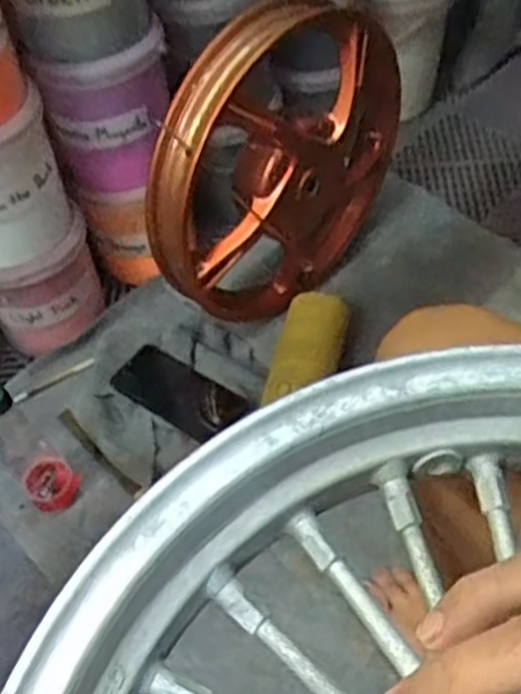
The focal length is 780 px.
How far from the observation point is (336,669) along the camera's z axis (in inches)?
30.31

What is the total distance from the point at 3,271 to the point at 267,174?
1.043 feet

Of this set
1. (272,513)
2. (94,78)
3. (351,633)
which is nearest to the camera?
(272,513)

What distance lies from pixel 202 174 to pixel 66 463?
42.8 cm

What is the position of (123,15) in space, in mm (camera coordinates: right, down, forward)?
(-141, -341, 830)

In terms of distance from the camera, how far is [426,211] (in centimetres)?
113.7

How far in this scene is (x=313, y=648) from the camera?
0.783 m

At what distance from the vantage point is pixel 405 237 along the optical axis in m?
1.074

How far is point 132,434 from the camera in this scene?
0.914 metres

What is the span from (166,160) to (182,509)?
588 mm

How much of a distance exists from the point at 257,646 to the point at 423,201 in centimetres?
68.4

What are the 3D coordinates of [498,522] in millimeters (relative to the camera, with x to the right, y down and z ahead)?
(96, 71, 309)

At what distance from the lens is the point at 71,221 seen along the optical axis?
0.930m

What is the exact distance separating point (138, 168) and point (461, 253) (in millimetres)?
453

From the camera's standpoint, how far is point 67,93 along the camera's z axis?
857 millimetres

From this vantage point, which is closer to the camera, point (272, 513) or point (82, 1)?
point (272, 513)

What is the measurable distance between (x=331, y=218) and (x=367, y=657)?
530 millimetres

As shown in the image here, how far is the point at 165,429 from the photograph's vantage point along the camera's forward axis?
93.5 centimetres

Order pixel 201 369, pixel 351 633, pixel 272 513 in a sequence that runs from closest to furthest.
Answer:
pixel 272 513
pixel 351 633
pixel 201 369

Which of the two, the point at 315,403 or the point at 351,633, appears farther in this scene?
the point at 351,633

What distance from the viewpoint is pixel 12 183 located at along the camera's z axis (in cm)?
83.1

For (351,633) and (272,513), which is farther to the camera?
(351,633)

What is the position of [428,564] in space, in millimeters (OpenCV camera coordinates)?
(67, 87, 306)
